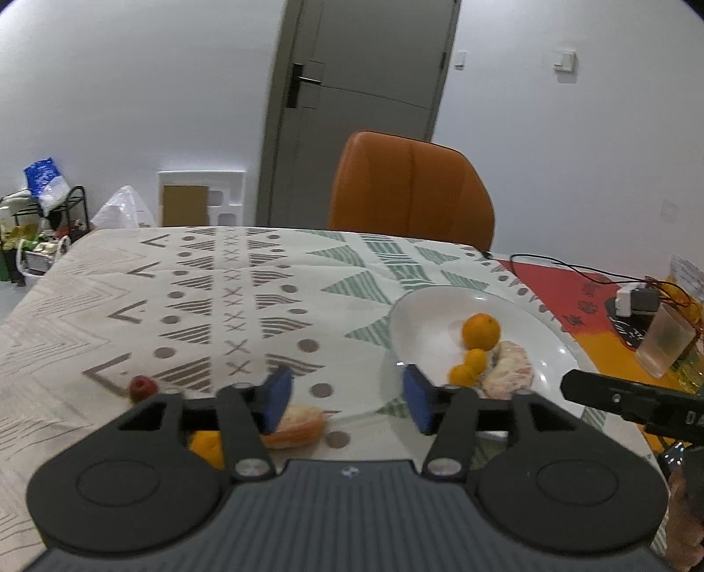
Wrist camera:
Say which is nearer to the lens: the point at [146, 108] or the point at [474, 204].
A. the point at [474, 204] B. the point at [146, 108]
A. the point at [474, 204]
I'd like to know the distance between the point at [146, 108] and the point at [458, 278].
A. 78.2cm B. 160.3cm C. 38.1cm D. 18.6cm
B. 160.3cm
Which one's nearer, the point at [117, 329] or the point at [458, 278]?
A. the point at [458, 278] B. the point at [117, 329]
B. the point at [117, 329]
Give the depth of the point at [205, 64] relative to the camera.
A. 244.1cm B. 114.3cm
B. 114.3cm
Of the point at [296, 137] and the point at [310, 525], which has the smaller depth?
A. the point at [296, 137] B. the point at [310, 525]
B. the point at [310, 525]
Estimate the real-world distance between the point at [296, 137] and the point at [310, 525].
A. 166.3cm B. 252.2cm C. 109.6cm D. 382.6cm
A. 166.3cm
